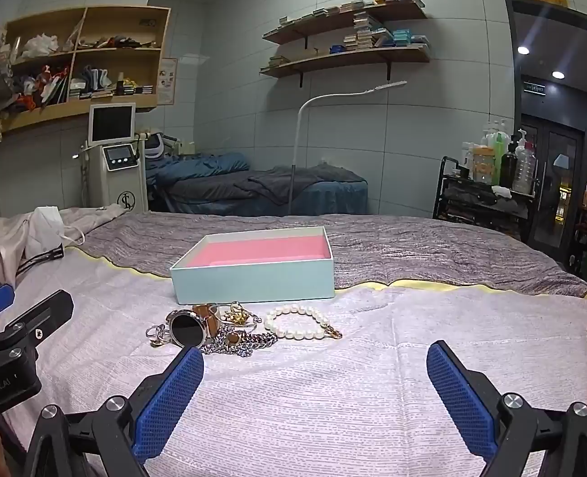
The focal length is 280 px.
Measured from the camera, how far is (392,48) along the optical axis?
44.86 inches

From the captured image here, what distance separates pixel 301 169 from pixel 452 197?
2.220 feet

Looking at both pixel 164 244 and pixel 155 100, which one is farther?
pixel 155 100

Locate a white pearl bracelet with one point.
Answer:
(299, 322)

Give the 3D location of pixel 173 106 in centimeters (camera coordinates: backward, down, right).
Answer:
(-267.3, -150.4, -136.1)

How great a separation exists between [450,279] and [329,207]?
909 mm

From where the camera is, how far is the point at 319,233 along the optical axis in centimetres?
44.6

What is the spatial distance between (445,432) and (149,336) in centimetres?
28.5

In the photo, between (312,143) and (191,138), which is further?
(191,138)

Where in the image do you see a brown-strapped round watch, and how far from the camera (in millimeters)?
[191, 327], 239 millimeters

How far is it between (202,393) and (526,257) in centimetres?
59.2

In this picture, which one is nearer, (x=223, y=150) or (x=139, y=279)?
(x=139, y=279)

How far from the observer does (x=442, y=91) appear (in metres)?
1.186

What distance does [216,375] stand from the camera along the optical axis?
199 mm

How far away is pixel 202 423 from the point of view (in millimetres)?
152

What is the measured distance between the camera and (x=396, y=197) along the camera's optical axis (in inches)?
60.09

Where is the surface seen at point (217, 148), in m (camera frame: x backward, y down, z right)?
(-2.647, -0.923, -0.774)

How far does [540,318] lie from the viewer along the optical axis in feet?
0.677

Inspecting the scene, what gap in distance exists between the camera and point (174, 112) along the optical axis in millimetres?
2701
